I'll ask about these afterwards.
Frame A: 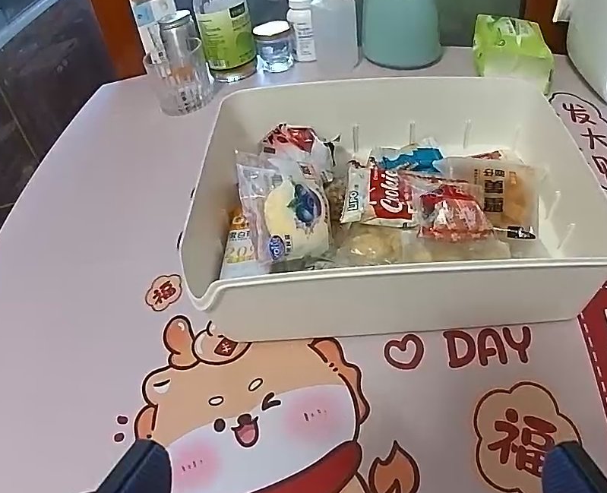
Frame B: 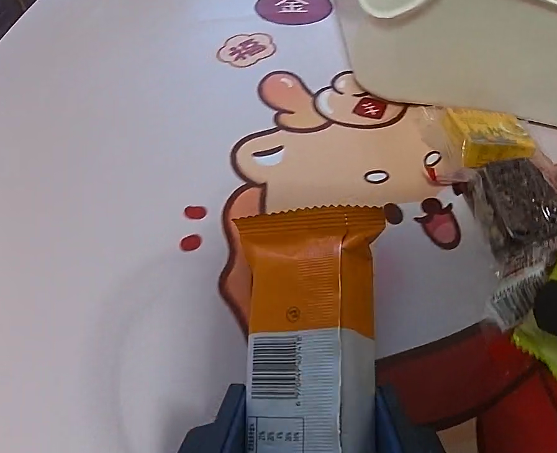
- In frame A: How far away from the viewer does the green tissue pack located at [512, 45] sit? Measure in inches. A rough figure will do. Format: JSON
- {"result_in": 21}
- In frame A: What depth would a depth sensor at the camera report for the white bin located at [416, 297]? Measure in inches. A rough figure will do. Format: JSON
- {"result_in": 12}
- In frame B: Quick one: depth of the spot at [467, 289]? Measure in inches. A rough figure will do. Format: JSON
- {"result_in": 5}
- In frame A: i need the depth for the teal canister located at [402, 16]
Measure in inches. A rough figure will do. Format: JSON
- {"result_in": 22}
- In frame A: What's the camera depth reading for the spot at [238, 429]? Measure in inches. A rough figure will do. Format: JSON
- {"result_in": 12}
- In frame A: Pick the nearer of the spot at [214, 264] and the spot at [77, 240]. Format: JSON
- {"result": "spot at [214, 264]"}
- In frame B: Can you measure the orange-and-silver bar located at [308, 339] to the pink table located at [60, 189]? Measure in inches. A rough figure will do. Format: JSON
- {"result_in": 6}
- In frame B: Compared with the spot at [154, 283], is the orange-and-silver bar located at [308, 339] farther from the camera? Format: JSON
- {"result": false}
